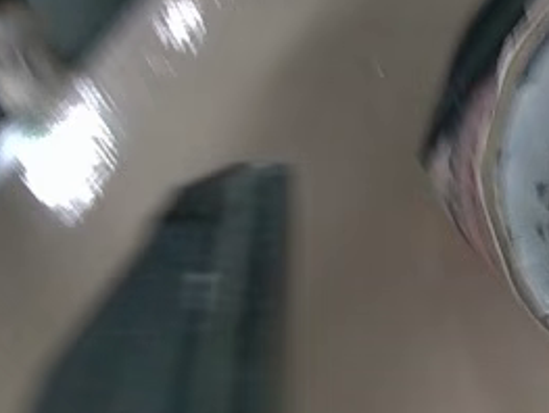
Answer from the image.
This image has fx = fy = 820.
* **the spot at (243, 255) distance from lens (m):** 0.074
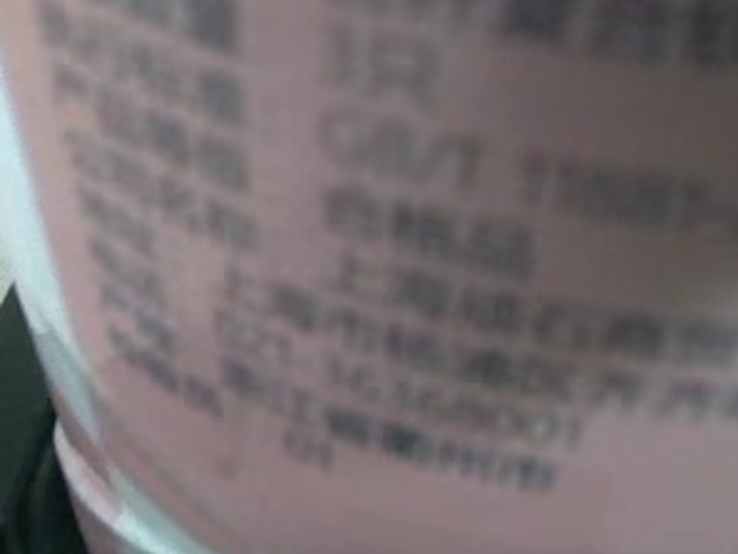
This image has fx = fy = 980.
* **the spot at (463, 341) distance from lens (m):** 0.049
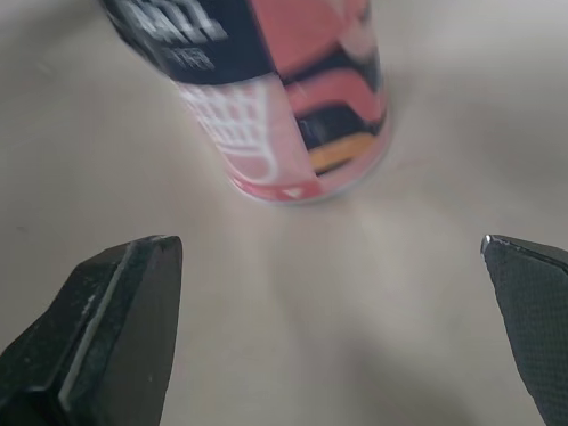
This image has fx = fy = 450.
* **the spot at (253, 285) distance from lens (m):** 0.148
